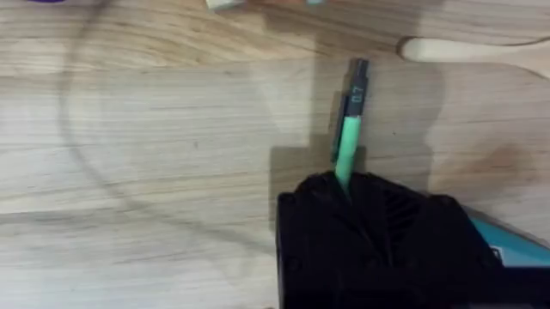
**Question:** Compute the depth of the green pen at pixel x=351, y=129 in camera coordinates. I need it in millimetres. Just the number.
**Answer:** 188

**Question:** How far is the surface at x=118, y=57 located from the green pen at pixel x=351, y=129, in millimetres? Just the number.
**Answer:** 146

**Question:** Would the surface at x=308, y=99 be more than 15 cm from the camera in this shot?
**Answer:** Yes.

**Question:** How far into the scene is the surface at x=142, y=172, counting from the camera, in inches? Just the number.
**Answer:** 8

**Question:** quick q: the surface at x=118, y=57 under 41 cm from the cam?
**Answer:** Yes.

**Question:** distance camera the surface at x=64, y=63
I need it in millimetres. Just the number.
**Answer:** 187

